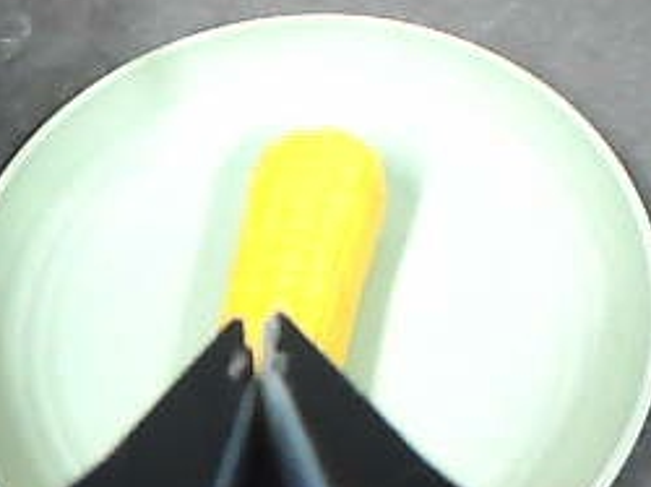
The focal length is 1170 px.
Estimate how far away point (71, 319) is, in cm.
35.7
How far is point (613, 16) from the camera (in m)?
0.413
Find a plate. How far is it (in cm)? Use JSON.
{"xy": [514, 313], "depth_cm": 34.1}
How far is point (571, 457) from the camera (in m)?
0.304
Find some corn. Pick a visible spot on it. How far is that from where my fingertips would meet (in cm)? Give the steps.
Where the fingertips would meet: at (259, 347), depth: about 13.4 cm
Corn: at (311, 227), depth: about 32.4 cm
Ahead = object depth - fingertip depth = 32.4 - 13.4 = 19.0 cm
Right of the fingertips: about 1.4 cm
Down from the fingertips: about 0.4 cm
Total distance = sqrt(ahead^2 + right^2 + down^2) = sqrt(19.0^2 + 1.4^2 + 0.4^2) = 19.1 cm
